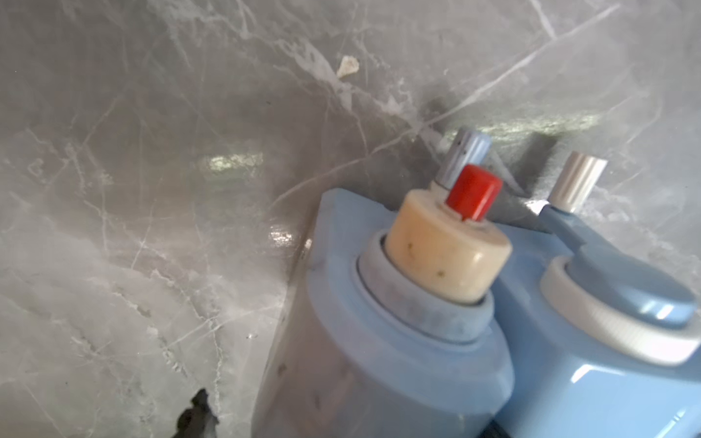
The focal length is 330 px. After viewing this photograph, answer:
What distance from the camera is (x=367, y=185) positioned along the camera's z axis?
0.136m

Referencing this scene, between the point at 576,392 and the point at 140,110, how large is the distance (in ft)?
0.513

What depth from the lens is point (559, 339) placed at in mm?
78

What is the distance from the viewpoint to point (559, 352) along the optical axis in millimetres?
76

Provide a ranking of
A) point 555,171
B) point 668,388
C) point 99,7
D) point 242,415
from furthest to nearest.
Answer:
point 242,415 > point 555,171 > point 99,7 > point 668,388

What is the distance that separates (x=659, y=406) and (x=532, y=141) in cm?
8.8

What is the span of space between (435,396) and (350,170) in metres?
0.089

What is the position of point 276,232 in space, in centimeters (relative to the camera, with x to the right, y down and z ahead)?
(-3.2, 0.6, 14.3)

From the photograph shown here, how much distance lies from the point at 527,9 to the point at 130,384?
244 mm

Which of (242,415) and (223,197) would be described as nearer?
(223,197)

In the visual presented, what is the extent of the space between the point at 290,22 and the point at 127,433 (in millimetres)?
233

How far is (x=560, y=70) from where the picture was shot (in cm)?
12.2

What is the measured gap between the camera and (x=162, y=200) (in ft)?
0.443

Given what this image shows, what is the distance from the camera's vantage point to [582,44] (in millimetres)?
119

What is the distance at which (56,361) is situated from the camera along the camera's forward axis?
167mm

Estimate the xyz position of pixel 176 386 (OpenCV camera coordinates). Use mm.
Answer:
(-98, 89, 178)

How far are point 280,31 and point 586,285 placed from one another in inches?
4.56

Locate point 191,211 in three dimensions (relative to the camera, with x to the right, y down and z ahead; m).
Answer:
(-0.067, -0.003, 0.137)

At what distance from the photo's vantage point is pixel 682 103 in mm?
128

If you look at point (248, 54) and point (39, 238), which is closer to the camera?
point (248, 54)

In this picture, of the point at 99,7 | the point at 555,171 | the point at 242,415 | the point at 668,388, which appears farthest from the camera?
the point at 242,415

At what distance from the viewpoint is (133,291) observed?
15.2 centimetres

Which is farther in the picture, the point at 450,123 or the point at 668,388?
the point at 450,123
